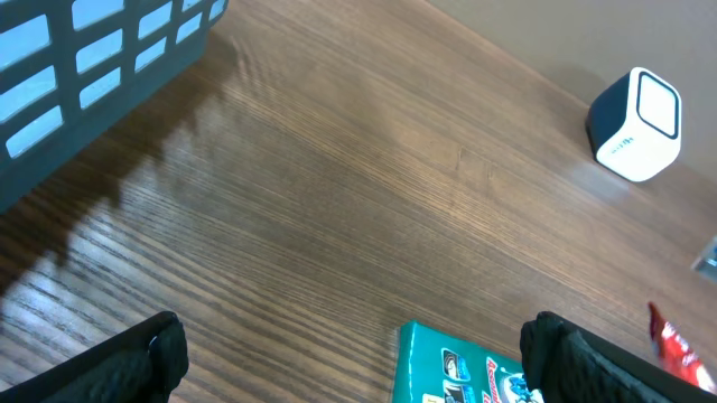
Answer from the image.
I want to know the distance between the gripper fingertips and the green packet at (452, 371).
137 mm
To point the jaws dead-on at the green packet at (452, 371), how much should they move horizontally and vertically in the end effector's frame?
53 mm right / 104 mm down
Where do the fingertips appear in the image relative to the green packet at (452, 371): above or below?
above
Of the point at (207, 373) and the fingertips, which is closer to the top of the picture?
the fingertips
